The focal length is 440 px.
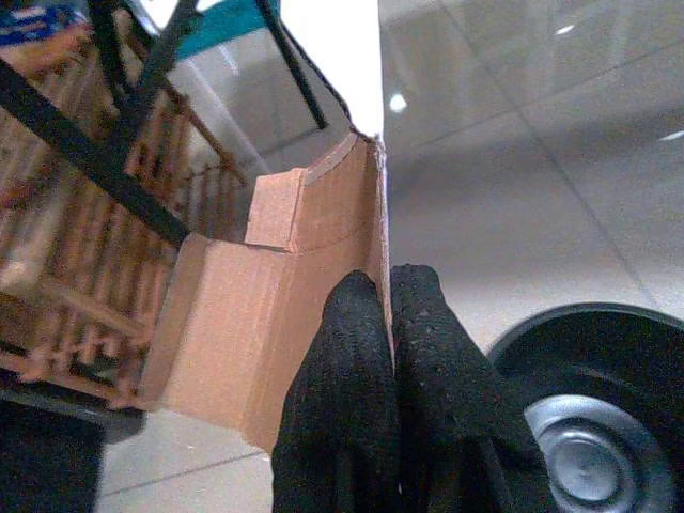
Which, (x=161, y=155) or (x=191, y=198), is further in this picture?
(x=191, y=198)

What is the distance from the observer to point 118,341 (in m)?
0.597

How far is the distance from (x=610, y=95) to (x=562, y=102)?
0.087 metres

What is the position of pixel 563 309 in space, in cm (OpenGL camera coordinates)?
(22.4, -5.6, -44.0)

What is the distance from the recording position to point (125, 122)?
1.647ft

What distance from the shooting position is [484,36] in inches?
42.07

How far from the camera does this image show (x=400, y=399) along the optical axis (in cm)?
6.4

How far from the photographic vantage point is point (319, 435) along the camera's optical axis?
58 mm

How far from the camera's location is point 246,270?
213mm

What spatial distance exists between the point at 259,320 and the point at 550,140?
2.722 feet

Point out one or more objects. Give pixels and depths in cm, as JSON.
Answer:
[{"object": "brown corrugated cardboard scrap", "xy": [268, 322], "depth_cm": 19.9}]

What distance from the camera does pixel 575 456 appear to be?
1.902 ft

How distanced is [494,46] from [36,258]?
1.029 m

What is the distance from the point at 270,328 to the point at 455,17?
1207mm

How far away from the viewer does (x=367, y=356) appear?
0.065 m

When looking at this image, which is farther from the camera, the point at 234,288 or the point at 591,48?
the point at 591,48

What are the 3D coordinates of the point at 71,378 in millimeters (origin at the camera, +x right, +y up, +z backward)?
(-424, -194, -671)

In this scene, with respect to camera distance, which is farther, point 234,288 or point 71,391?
point 71,391
